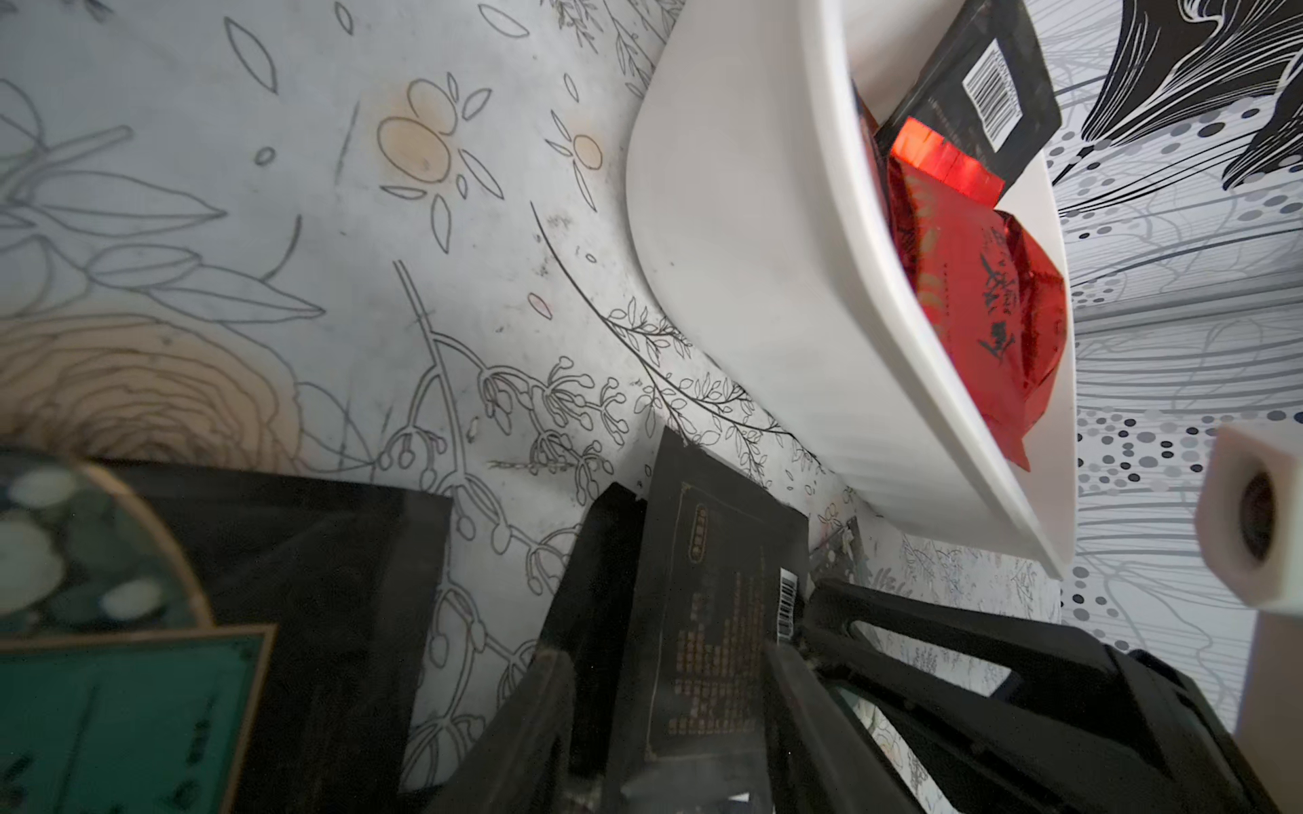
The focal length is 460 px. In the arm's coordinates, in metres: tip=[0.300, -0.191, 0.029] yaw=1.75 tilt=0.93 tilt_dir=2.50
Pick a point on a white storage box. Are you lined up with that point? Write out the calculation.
White storage box: at (740, 282)
Going straight down, the gripper lands at: (623, 653)
Gap right in the picture ≈ 0.008 m
Gap up in the picture ≈ 0.075 m
Picture right, in the arm's axes = (cos(yaw), sin(yaw)) = (cos(1.75), sin(1.75)) = (-0.178, 0.984)
Picture up, in the arm's axes = (-sin(yaw), cos(yaw)) = (-0.984, -0.178)
Move = gap right × picture right + gap up × picture up = 0.008 × (-0.178, 0.984) + 0.075 × (-0.984, -0.178) = (-0.075, -0.005) m
New position = tip + move = (0.300, -0.191) + (-0.075, -0.005) = (0.225, -0.196) m
Length of the move = √((-0.075)² + (-0.005)²) = 0.075 m
Lined up (within 0.02 m)? 0.075 ≥ 0.02, so no
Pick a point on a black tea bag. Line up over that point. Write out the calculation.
Black tea bag: at (712, 621)
Going straight down, the gripper lands at: (623, 653)
Gap right in the picture ≈ 0.027 m
Gap up in the picture ≈ 0.001 m
Picture right, in the arm's axes = (cos(yaw), sin(yaw)) = (cos(1.75), sin(1.75)) = (-0.178, 0.984)
Picture up, in the arm's axes = (-sin(yaw), cos(yaw)) = (-0.984, -0.178)
Move = gap right × picture right + gap up × picture up = 0.027 × (-0.178, 0.984) + 0.001 × (-0.984, -0.178) = (-0.006, 0.026) m
New position = tip + move = (0.300, -0.191) + (-0.006, 0.026) = (0.294, -0.165) m
Length of the move = √((-0.006)² + 0.026²) = 0.027 m
Lined up before moving (within 0.02 m)? 0.027 ≥ 0.02, so no
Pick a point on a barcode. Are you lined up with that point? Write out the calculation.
Barcode: at (987, 76)
Going straight down, the gripper lands at: (623, 653)
Gap right in the picture ≈ 0.123 m
Gap up in the picture ≈ 0.170 m
Picture right, in the arm's axes = (cos(yaw), sin(yaw)) = (cos(1.75), sin(1.75)) = (-0.178, 0.984)
Picture up, in the arm's axes = (-sin(yaw), cos(yaw)) = (-0.984, -0.178)
Move = gap right × picture right + gap up × picture up = 0.123 × (-0.178, 0.984) + 0.170 × (-0.984, -0.178) = (-0.189, 0.091) m
New position = tip + move = (0.300, -0.191) + (-0.189, 0.091) = (0.111, -0.100) m
Length of the move = √((-0.189)² + 0.091²) = 0.210 m
Lined up (within 0.02 m)? 0.210 ≥ 0.02, so no
